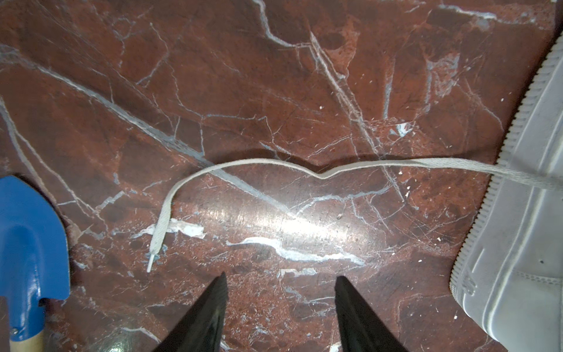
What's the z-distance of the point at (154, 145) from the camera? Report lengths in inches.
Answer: 5.4 inches
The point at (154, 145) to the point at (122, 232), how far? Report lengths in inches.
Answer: 2.9 inches
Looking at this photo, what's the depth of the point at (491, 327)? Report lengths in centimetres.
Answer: 16.7 centimetres
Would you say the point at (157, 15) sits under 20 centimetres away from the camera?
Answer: Yes
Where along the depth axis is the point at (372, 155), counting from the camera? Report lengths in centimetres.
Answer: 15.4 centimetres
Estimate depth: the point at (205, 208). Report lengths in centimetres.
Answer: 15.4 centimetres
